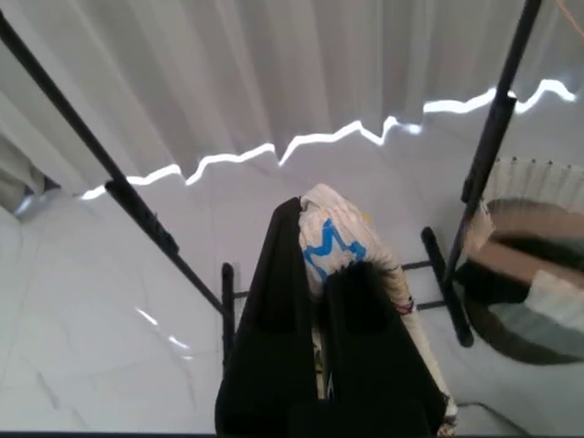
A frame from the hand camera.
<question>Say the depth of pixel column 382, row 200.
A: 2.96 metres
B: 5.95 metres
C: 1.47 metres</question>
<answer>C</answer>
<question>What's the distance between pixel column 382, row 200 and pixel column 278, row 105?
A: 0.91 metres
B: 0.53 metres</question>
<answer>B</answer>
<question>How far from the camera would you say pixel column 506, row 138 is?
A: 0.23 metres
B: 1.53 metres
C: 0.44 metres
D: 0.82 metres</question>
<answer>B</answer>
<question>Compute the depth of pixel column 60, row 146 in camera coordinates.
A: 3.06 metres
B: 1.49 metres</question>
<answer>B</answer>
